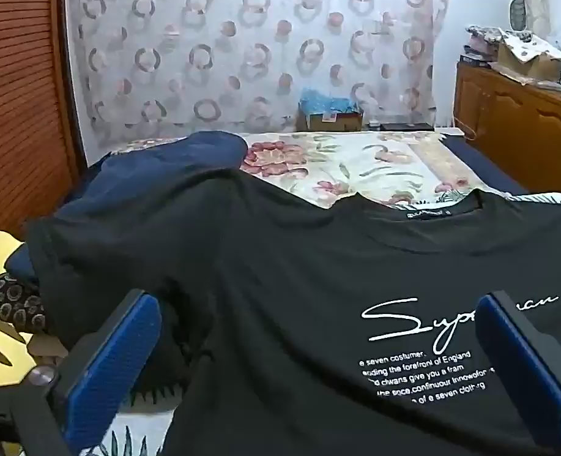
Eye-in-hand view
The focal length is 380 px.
> How much distance separates the camera from the spot at pixel x=390, y=107? Give it in meters. No need to be exact. Use a full sentence.
Measured from the camera, the spot at pixel x=390, y=107 is 2.1 metres away.
> I'd like the distance from the camera to the spot at pixel x=206, y=25. Give it in meters. No need to be exact. Use a full sentence.
From the lens, the spot at pixel x=206, y=25 is about 1.9 metres away.
> So which is further, the spot at pixel x=488, y=68 or the spot at pixel x=80, y=283? Use a full sentence.
Of the two, the spot at pixel x=488, y=68 and the spot at pixel x=80, y=283, the farther is the spot at pixel x=488, y=68.
